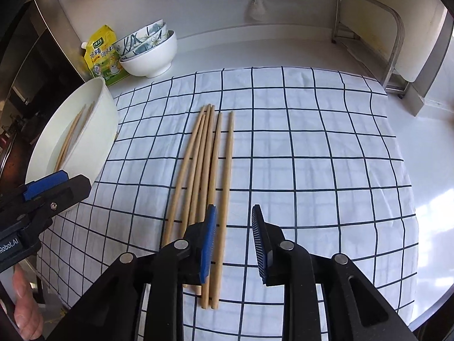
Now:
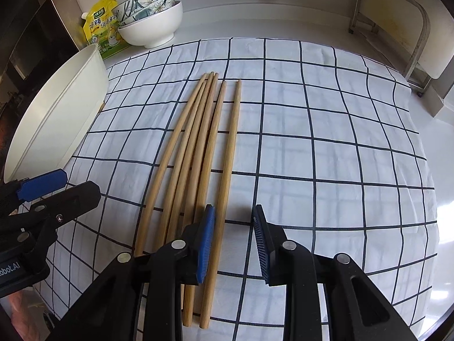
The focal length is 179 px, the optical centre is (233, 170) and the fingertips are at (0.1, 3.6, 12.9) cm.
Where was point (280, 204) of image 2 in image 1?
[269, 210]
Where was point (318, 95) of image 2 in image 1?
[299, 117]
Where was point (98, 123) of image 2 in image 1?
[115, 151]
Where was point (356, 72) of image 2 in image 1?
[333, 90]
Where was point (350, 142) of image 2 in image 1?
[325, 156]
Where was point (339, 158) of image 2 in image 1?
[315, 171]
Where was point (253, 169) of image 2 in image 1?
[247, 186]
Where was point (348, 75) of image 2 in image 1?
[326, 93]
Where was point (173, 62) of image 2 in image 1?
[174, 95]
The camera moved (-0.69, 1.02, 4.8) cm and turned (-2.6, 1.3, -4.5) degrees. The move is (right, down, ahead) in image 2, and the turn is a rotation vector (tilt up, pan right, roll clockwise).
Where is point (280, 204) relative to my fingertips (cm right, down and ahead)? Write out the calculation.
In image 1: (269, 210)
Lens distortion: too large to triangulate
Depth ≈ 13.0 cm
Right of the camera ≈ 3.5 cm
Down from the camera ≈ 2.6 cm
From the fingertips = (right, down, depth) - fingertips = (3.5, 2.6, 13.0) - (0.1, 3.6, 12.9) = (3.4, -1.0, 0.1) cm
Between the fingers? maybe
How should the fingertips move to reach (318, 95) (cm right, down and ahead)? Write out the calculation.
In image 1: (299, 117)
Lens distortion: too large to triangulate
Depth ≈ 17.1 cm
Right of the camera ≈ 9.4 cm
Down from the camera ≈ -8.3 cm
From the fingertips = (right, down, depth) - fingertips = (9.4, -8.3, 17.1) - (0.1, 3.6, 12.9) = (9.3, -11.9, 4.2) cm
Between the fingers? no
